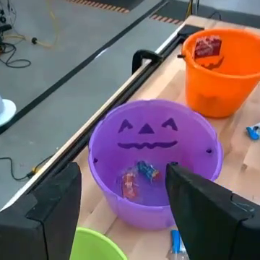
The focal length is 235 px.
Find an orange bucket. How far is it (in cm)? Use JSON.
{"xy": [228, 60], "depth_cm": 51.3}
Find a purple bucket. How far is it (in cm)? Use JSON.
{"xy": [155, 162], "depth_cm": 43.3}
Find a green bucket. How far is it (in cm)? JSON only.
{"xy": [97, 248], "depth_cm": 27.7}
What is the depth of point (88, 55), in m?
2.213
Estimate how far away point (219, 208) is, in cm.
6.5
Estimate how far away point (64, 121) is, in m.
1.707
